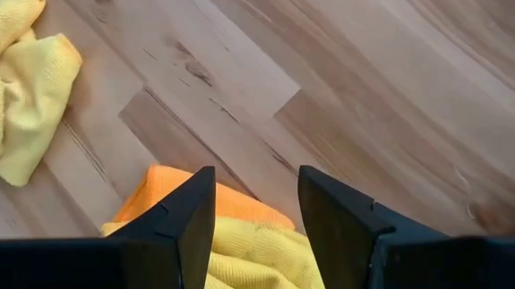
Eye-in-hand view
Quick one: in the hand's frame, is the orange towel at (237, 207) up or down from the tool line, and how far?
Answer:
3 inches down
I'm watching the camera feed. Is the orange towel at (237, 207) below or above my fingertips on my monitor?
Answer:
Below
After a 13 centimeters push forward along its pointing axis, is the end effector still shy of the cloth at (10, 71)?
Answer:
Yes
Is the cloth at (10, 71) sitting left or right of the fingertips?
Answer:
Left
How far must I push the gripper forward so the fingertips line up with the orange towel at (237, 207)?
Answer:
4 inches
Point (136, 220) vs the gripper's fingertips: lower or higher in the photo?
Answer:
Lower
